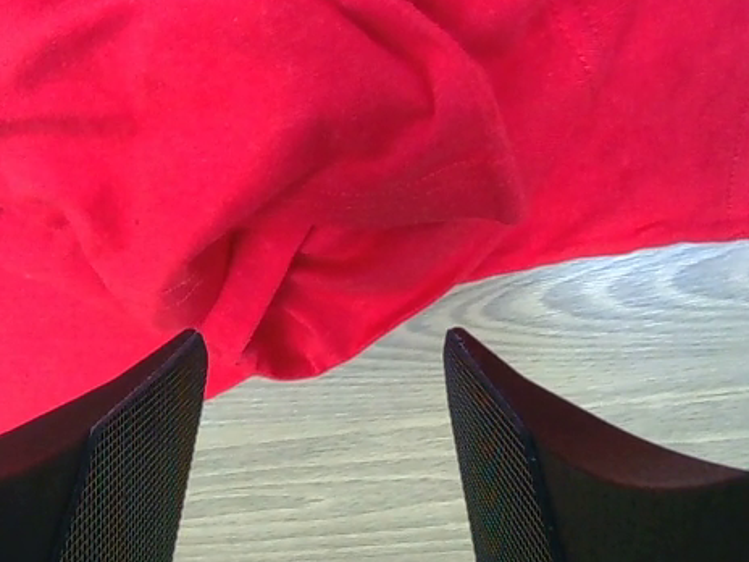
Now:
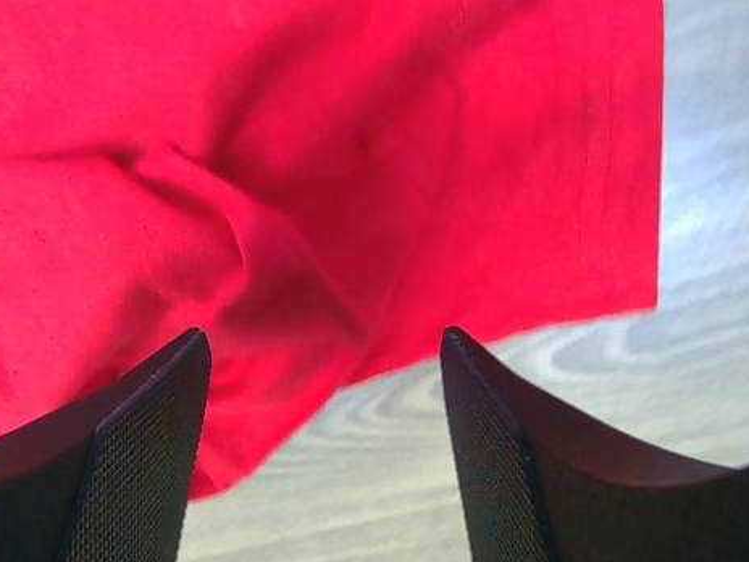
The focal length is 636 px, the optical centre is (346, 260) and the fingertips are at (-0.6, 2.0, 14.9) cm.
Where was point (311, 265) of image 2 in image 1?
[496, 129]
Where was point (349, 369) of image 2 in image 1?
[473, 263]
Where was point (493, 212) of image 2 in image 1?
[649, 114]
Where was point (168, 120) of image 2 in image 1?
out of view
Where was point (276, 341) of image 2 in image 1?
[422, 216]
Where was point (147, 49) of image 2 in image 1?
out of view
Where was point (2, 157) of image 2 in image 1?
out of view
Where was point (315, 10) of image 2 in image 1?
out of view
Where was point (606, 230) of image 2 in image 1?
out of view
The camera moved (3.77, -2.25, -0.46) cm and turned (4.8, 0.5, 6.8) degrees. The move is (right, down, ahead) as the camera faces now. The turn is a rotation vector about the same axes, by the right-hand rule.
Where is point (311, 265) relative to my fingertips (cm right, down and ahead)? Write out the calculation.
Same point in image 1: (496, 129)
Lens distortion: small
Corrected for the turn = (496, 129) rotated by (-4.8, -0.5, -6.8) degrees = (475, 168)
Shift in x = 475 - 311 = 164 px
Pixels from centre = 475 - 346 = 129 px
Depth = (focal length * move right - pixels from centre * move ahead) / shift = (636 * 3.77 - 129 * (-0.46)) / 164 = (2397.72 - (-59.34)) / 164 = 2457.06 / 164 = 15.0 cm
Right of the camera = (x - centre x) * depth / focal length = (311 - 346) * 15.0 / 636 = -0.8 cm
Down from the camera = (y - centre y) * depth / focal length = (265 - 260) * 15.0 / 636 = 0.1 cm
Offset = (right, down, depth) - fingertips = (-0.8, 0.1, 15.0) - (-0.6, 2.0, 14.9) = (-0.2, -1.9, 0.1) cm
Would closing now pinch that exact spot? maybe
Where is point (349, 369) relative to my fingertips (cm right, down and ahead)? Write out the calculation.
Same point in image 1: (473, 263)
Lens distortion: small
Corrected for the turn = (473, 263) rotated by (-4.8, -0.5, -6.8) degrees = (470, 301)
Shift in x = 470 - 349 = 121 px
Pixels from centre = 470 - 346 = 124 px
Depth = (focal length * move right - pixels from centre * move ahead) / shift = (636 * 3.77 - 124 * (-0.46)) / 121 = (2397.72 - (-57.04)) / 121 = 2454.76 / 121 = 20.3 cm
Right of the camera = (x - centre x) * depth / focal length = (349 - 346) * 20.3 / 636 = 0.1 cm
Down from the camera = (y - centre y) * depth / focal length = (369 - 260) * 20.3 / 636 = 3.5 cm
Offset = (right, down, depth) - fingertips = (0.1, 3.5, 20.3) - (-0.6, 2.0, 14.9) = (0.7, 1.5, 5.4) cm
Would closing now pinch that exact spot? no
